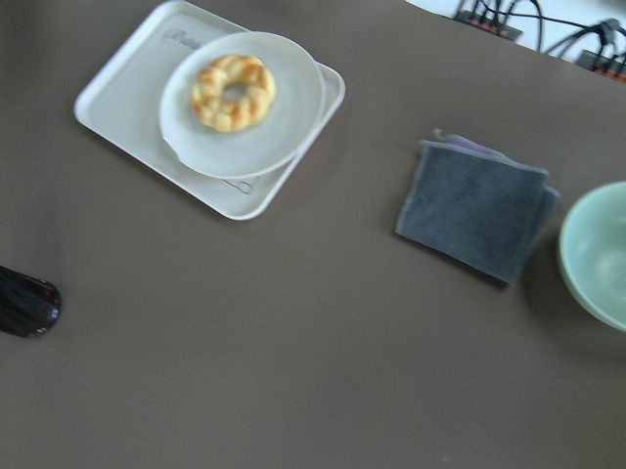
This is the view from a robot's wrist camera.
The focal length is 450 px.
> depth of the spot at pixel (107, 348)
[cm] No need to be exact. Say it as you would aloud.
forty-eight centimetres
> From where the camera sits, does the spot at pixel (309, 23) lie nearer than the spot at pixel (582, 102)? Yes or no?
no
> camera to the spot at pixel (225, 387) distance pls
[cm] No need to be exact. Say it as you would aloud.
forty-five centimetres
> Is the spot at pixel (8, 28) or the spot at pixel (12, 273) the nearer one?
the spot at pixel (12, 273)
> Say the depth of the spot at pixel (230, 437). [cm] No need to be exact. Say it as you would aloud.
forty-three centimetres
> How far does the spot at pixel (12, 273) sit from the spot at pixel (8, 28), in cm? No need to be exact. Say it as you would aloud.
forty centimetres
